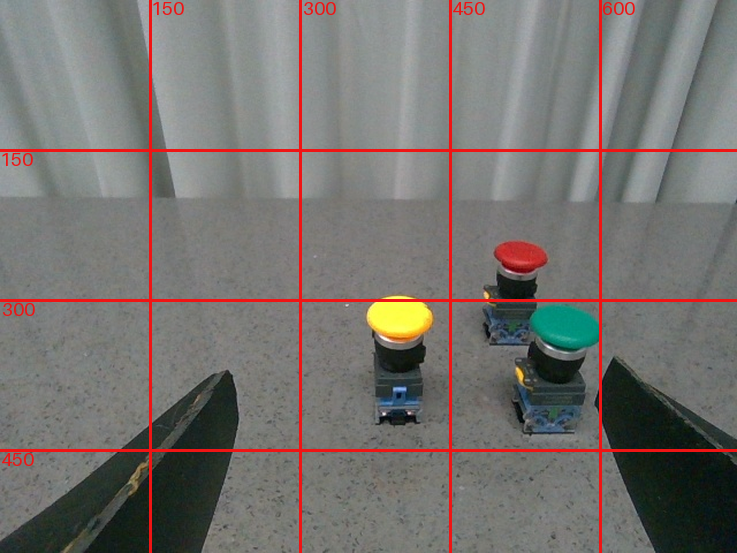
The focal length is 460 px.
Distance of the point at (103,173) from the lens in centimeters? About 66.1 centimetres.
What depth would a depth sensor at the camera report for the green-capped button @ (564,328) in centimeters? The camera is 25.9 centimetres from the green-capped button @ (564,328).
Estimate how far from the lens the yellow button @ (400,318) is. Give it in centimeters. I'd say 27.0 centimetres.
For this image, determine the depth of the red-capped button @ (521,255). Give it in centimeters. It's roughly 33.9 centimetres from the lens.
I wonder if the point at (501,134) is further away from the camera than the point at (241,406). yes
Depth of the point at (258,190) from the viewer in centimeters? Around 70.5 centimetres.
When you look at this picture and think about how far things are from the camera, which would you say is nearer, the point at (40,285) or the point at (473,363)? The point at (473,363) is closest.
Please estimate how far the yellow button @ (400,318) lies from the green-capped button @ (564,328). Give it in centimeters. The distance is about 9.3 centimetres.
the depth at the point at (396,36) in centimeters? Approximately 57.7 centimetres.
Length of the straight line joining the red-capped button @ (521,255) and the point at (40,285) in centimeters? Around 45.9 centimetres.
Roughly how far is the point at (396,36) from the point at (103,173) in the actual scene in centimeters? Around 45.5 centimetres.
